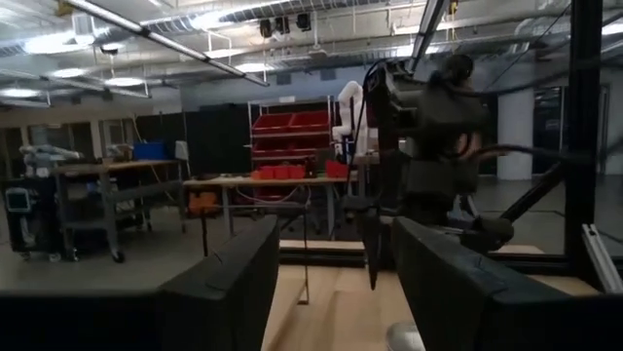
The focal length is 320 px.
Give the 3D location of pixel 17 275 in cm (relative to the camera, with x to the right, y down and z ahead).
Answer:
(-265.5, 86.6, 279.7)

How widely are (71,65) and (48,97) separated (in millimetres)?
633

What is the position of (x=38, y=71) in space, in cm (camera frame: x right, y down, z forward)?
(-395.3, -153.4, 448.2)

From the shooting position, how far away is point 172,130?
4178mm

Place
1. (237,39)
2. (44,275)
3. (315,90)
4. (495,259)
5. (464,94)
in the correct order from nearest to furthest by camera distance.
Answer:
(464,94) < (495,259) < (44,275) < (237,39) < (315,90)

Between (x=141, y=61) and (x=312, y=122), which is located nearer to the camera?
(x=312, y=122)

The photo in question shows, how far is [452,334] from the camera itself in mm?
71

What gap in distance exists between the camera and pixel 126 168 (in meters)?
3.297

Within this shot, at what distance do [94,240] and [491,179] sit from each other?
518.8cm

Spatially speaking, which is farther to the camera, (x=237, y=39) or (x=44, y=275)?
(x=237, y=39)

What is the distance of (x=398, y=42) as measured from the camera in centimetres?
436.1

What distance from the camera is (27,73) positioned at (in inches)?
175.33

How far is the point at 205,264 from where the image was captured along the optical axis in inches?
2.75

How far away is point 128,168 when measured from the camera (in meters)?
3.319

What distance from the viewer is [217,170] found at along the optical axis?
12.434 ft

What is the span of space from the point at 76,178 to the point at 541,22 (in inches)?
221.85

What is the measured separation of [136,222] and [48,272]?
1118mm
